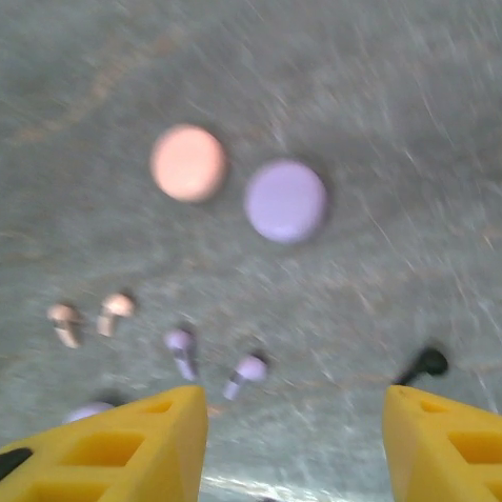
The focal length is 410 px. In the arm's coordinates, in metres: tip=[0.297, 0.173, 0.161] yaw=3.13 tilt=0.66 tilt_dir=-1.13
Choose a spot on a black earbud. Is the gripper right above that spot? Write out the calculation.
Black earbud: at (426, 365)
Where the gripper would land: (380, 343)
Error right in the image ≈ 0.024 m
Error up in the image ≈ -0.011 m
Image right, in the arm's axes = (cos(yaw), sin(yaw)) = (cos(3.13), sin(3.13)) = (-1.000, 0.012)
Image up, in the arm's axes = (-sin(yaw), cos(yaw)) = (-0.012, -1.000)
Move = error right · image right + error up · image up = 0.024 · (-1.000, 0.012) + (-0.011) · (-0.012, -1.000) = (-0.024, 0.011) m
Goal = tip + move = (0.297, 0.173) + (-0.024, 0.011) = (0.273, 0.184) m
Length of the move = √((-0.024)² + 0.011²) = 0.026 m
Lined up (within 0.02 m)? 0.026 ≥ 0.02, so no
